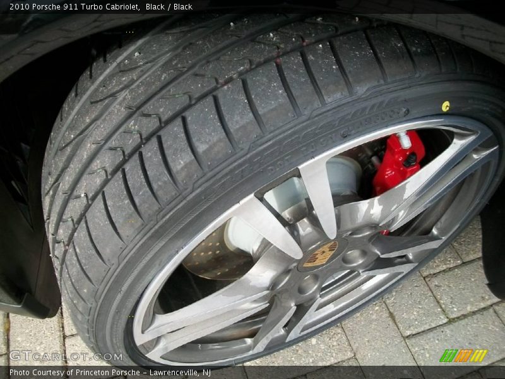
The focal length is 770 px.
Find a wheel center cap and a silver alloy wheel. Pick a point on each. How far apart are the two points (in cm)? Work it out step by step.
Wheel center cap: at (322, 255), depth ≈ 103.7 cm
Silver alloy wheel: at (324, 230), depth ≈ 97.4 cm
Difference across the image ≈ 3.8 cm
Depth difference = 103.7 − 97.4 = 6.3 cm
Distance = √(difference across the image² + depth difference²) = √(3.8² + 6.3²) = 7.4 cm
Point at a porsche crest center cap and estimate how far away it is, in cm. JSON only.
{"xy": [321, 254], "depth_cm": 103.5}
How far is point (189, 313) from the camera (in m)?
1.008
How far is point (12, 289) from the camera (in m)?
1.086
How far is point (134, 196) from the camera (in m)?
0.874
